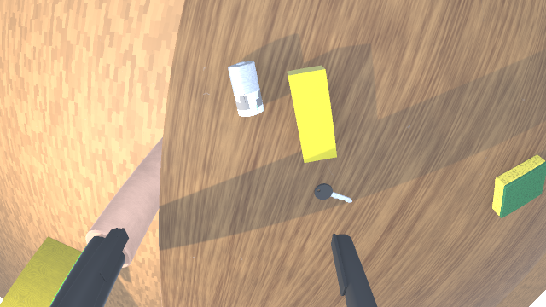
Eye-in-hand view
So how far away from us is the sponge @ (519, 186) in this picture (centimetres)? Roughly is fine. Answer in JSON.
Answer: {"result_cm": 30}
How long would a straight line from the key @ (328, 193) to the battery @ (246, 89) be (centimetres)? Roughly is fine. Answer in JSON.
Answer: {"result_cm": 17}
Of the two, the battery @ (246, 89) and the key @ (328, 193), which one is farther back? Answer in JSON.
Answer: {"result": "key"}
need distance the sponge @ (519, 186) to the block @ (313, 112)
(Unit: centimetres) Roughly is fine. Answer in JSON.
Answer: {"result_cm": 35}
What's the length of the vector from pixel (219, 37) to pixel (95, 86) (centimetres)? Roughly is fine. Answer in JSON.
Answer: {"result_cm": 111}
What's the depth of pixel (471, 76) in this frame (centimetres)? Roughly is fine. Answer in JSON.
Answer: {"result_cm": 26}
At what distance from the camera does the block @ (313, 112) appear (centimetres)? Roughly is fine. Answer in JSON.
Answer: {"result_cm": 26}
